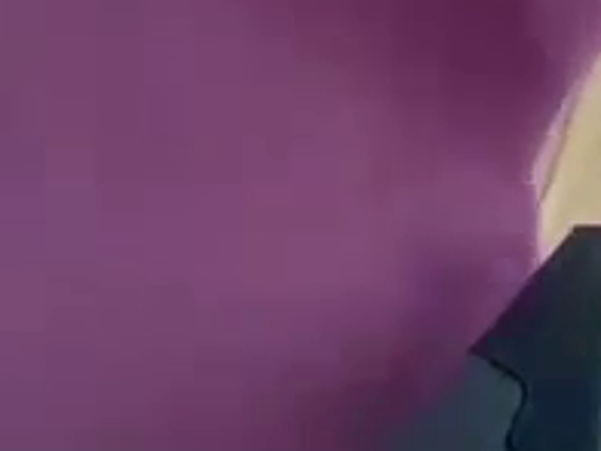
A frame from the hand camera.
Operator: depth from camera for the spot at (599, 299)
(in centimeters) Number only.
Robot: 8.3
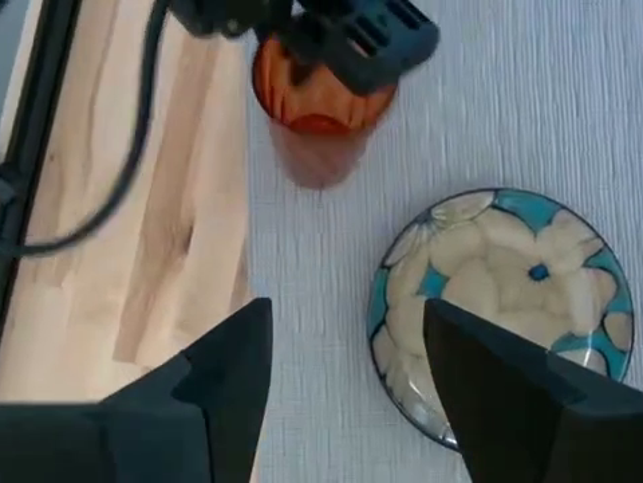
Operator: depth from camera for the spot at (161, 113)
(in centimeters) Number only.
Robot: 37.6
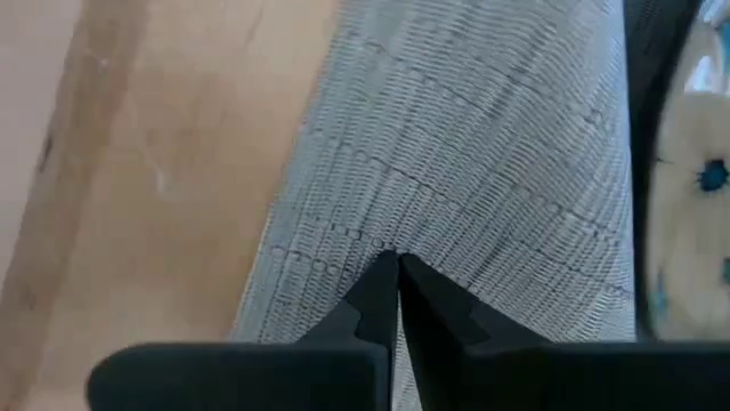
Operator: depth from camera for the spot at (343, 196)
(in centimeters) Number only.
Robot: 9.8
